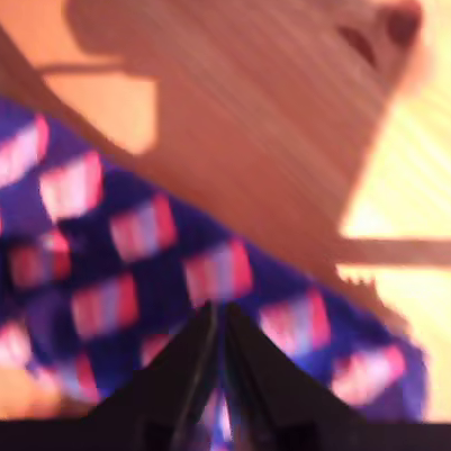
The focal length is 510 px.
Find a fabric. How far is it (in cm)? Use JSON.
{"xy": [125, 265], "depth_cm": 16.2}
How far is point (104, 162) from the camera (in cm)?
16.4
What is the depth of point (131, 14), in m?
0.180
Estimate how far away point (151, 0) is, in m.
0.179
